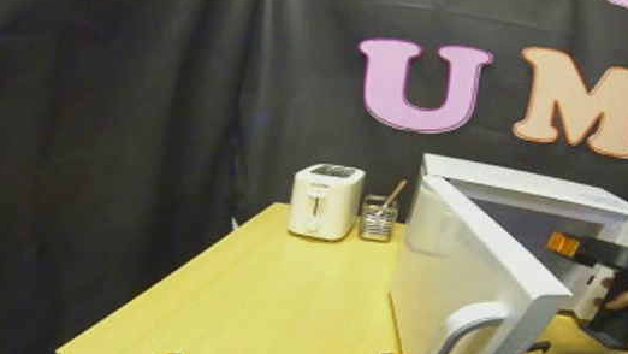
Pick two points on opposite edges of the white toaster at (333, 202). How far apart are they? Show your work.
True size: about 14.1 cm
Endpoints: (291, 195), (357, 206)
Size in pixels = sqrt((357 - 291)^2 + (206 - 195)^2) = 67 px
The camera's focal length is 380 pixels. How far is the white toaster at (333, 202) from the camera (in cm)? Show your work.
Depth = focal length * true size / size in pixels = 380 * 14.1 / 67 = 80.0 cm
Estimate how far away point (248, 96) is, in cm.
95.5
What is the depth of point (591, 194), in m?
0.520
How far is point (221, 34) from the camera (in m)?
0.820
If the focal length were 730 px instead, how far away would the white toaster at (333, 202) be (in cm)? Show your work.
Depth = focal length * true size / size in pixels = 730 * 14.1 / 67 = 153.6 cm
